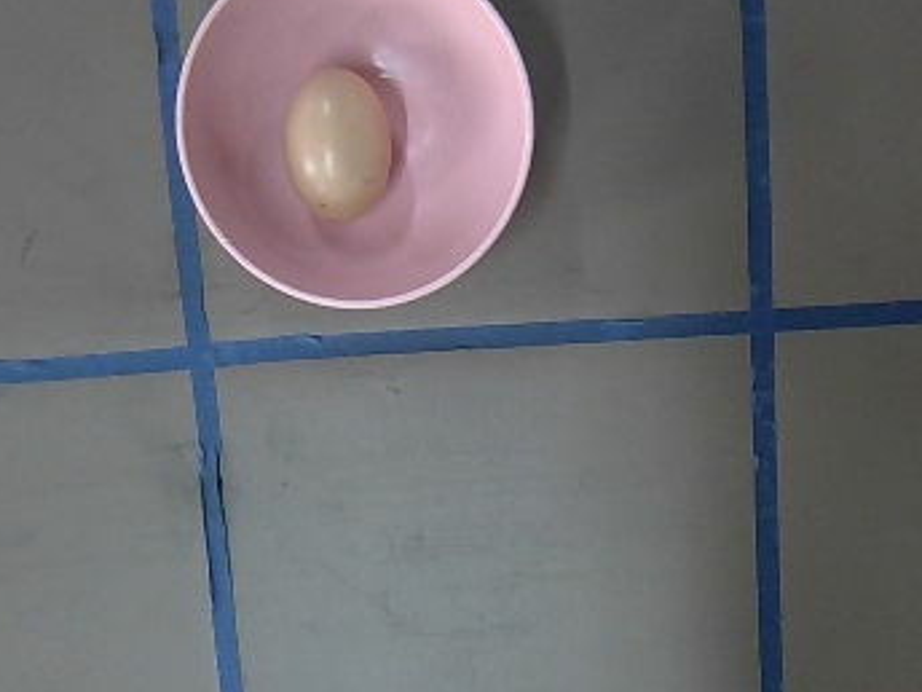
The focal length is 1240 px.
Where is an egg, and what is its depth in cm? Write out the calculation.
Location: (339, 138)
Edge pixels: (340, 68), (340, 221)
Apparent span = 221 - 68 = 153 px
True span: about 6.0 cm
Distance = focal length * true span / apparent span = 1240 * 6.0 / 153 = 48.6 cm
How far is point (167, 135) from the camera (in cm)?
51.9
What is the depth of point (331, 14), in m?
0.486
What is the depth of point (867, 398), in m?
0.523
